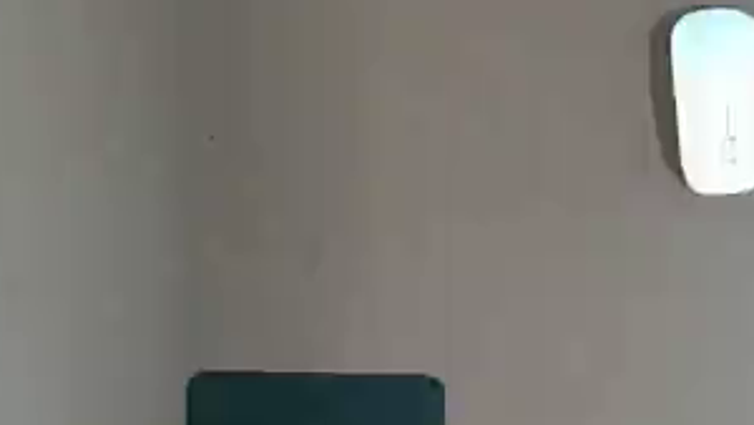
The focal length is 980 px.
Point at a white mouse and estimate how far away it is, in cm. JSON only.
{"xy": [717, 41], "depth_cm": 58.5}
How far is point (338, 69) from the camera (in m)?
0.605
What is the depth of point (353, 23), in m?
0.604
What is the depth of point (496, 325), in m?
0.611
